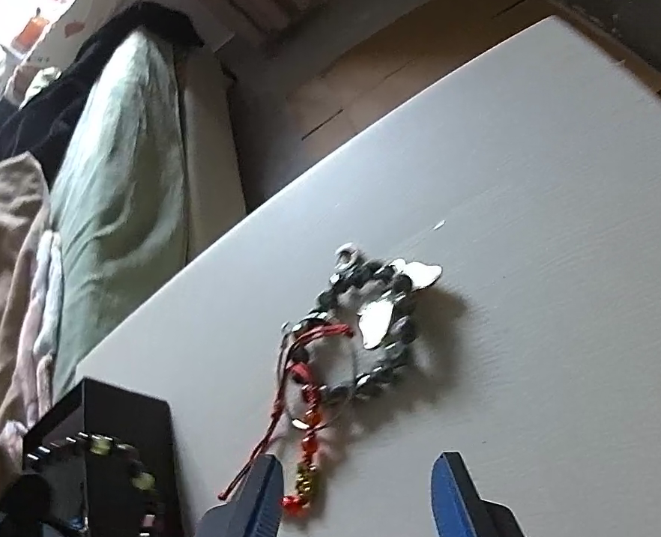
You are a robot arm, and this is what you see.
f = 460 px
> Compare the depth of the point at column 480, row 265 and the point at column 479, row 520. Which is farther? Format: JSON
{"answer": "point at column 480, row 265"}
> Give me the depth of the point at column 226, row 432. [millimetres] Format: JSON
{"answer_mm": 219}
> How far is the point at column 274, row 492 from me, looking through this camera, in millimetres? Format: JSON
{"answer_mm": 99}
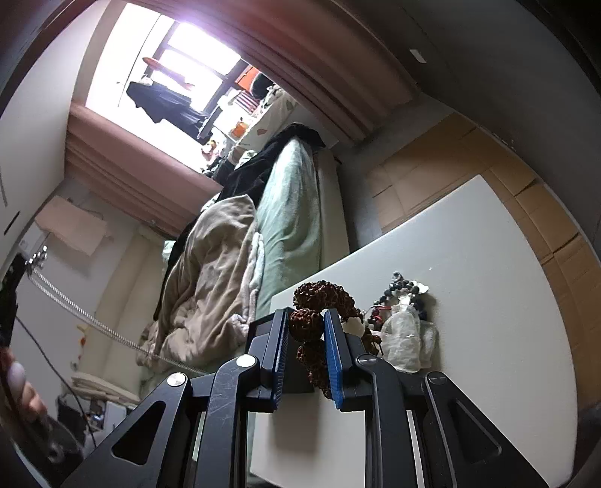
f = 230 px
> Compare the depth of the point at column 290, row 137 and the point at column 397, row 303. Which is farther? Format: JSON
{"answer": "point at column 290, row 137"}
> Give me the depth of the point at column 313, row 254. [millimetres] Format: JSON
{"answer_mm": 691}
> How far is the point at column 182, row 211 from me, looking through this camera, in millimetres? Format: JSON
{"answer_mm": 1974}
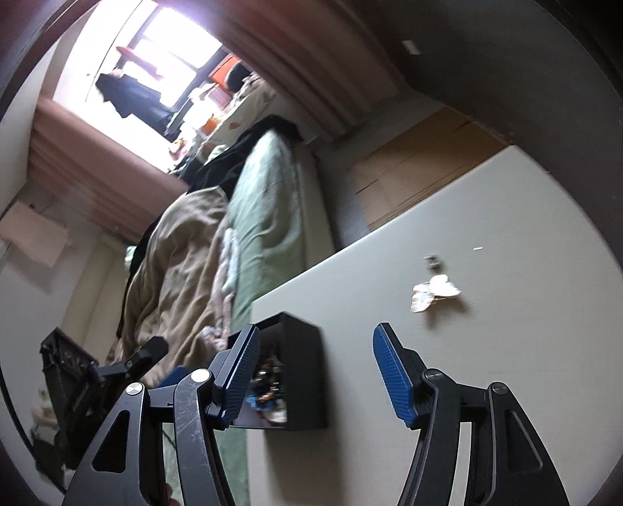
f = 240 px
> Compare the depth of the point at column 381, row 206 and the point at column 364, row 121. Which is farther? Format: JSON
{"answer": "point at column 364, row 121"}
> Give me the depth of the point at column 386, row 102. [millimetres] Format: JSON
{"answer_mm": 1198}
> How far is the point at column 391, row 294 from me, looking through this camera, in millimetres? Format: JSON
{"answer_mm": 223}
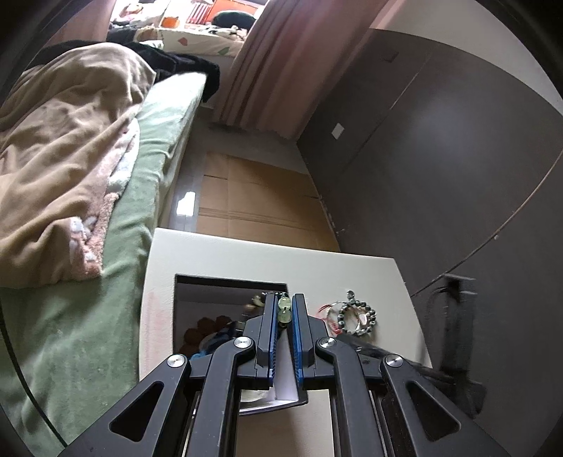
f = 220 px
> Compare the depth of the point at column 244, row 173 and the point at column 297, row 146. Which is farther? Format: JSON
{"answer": "point at column 297, row 146"}
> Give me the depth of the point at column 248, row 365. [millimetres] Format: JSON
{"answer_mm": 71}
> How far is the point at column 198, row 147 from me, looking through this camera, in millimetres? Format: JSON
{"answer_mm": 1087}
